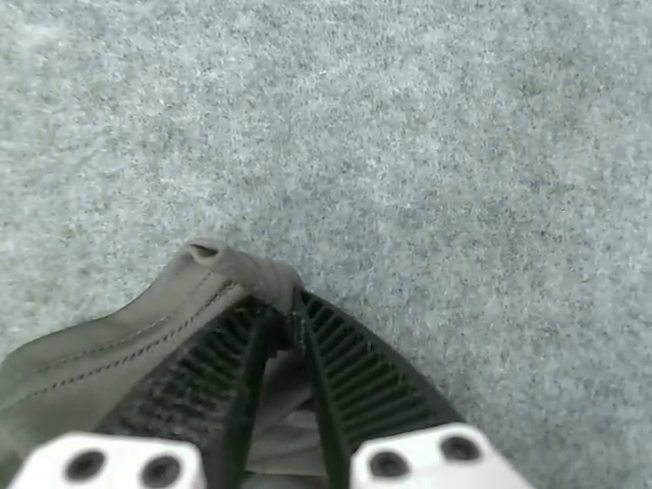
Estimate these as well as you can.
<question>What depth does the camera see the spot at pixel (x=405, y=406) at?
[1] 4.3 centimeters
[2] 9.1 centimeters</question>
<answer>2</answer>
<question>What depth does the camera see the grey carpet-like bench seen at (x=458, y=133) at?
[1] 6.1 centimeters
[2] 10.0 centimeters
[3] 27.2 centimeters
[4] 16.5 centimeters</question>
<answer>4</answer>
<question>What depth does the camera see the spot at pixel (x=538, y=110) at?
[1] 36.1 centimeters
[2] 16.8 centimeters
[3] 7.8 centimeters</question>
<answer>2</answer>
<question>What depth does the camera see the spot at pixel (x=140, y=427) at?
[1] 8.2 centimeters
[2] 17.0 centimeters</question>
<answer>1</answer>
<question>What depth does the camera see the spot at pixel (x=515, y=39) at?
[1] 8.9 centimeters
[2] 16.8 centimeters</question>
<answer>2</answer>
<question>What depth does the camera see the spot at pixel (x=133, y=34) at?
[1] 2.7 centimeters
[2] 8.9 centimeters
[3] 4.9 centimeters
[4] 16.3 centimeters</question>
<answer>4</answer>
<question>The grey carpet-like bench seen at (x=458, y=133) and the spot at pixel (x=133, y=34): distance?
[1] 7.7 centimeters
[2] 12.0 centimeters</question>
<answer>2</answer>
